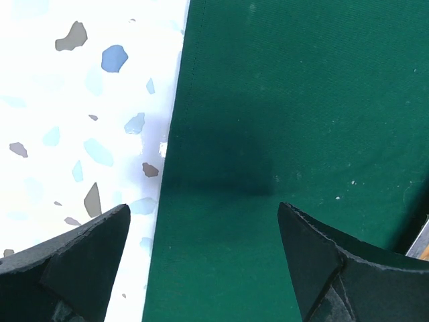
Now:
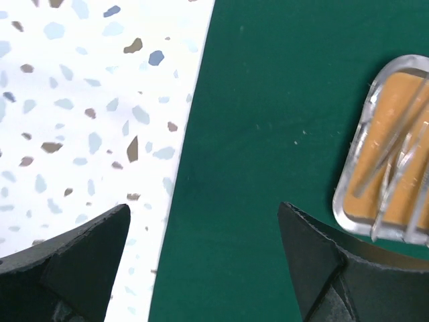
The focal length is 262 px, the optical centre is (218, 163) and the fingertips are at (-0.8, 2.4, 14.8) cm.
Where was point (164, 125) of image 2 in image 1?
[137, 168]
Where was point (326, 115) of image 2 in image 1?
[394, 156]
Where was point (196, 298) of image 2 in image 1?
out of view
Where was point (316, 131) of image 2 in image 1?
[372, 180]
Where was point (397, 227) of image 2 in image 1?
out of view
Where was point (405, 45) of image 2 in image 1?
out of view
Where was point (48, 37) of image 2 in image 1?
out of view
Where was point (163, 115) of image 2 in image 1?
[134, 153]
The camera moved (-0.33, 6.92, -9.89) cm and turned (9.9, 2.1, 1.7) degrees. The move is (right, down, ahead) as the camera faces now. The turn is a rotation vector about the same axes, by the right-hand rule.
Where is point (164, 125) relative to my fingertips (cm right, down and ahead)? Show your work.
In image 1: (137, 168)
Lens distortion: small
Corrected for the turn = (137, 168) rotated by (-9.9, -2.1, -1.7) degrees = (126, 217)
Disparity in y = 217 − 125 = 92 px
Pixels from centre = 217 − 163 = 54 px
Depth = (focal length × move down − pixels from centre × move ahead) ÷ disparity = (262 × 6.92 − 54 × (-9.89)) ÷ 92 = (1813.04 − (-534.06)) ÷ 92 = 2347.1 ÷ 92 = 25.5 cm
Right of the camera = (x − centre x) × depth ÷ focal length = (164 − 218) × 25.5 ÷ 262 = -5.3 cm
Down from the camera = (y − centre y) × depth ÷ focal length = (125 − 163) × 25.5 ÷ 262 = -3.7 cm
Offset = (right, down, depth) − fingertips = (-5.3, -3.7, 25.5) − (-0.8, 2.4, 14.8) = (-4.5, -6.1, 10.7) cm
Between the fingers? no
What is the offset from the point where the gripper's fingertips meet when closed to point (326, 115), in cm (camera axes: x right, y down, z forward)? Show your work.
In image 1: (394, 156)
Lens distortion: small
Corrected for the turn = (394, 156) rotated by (-9.9, -2.1, -1.7) degrees = (382, 196)
Disparity in y = 196 − 115 = 81 px
Pixels from centre = 196 − 163 = 33 px
Depth = (focal length × move down − pixels from centre × move ahead) ÷ disparity = (262 × 6.92 − 33 × (-9.89)) ÷ 81 = (1813.04 − (-326.37)) ÷ 81 = 2139.41 ÷ 81 = 26.4 cm
Right of the camera = (x − centre x) × depth ÷ focal length = (326 − 218) × 26.4 ÷ 262 = 10.9 cm
Down from the camera = (y − centre y) × depth ÷ focal length = (115 − 163) × 26.4 ÷ 262 = -4.8 cm
Offset = (right, down, depth) − fingertips = (10.9, -4.8, 26.4) − (-0.8, 2.4, 14.8) = (11.7, -7.2, 11.6) cm
Between the fingers? no
